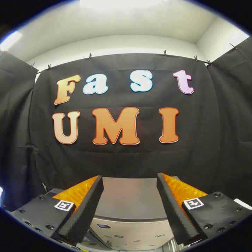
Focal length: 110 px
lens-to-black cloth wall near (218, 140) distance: 827 millimetres
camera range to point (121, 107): 982 millimetres
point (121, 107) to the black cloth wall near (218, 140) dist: 991 millimetres
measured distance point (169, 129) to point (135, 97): 436 millimetres
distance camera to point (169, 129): 921 millimetres
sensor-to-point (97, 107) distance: 1017 millimetres
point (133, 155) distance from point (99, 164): 318 millimetres
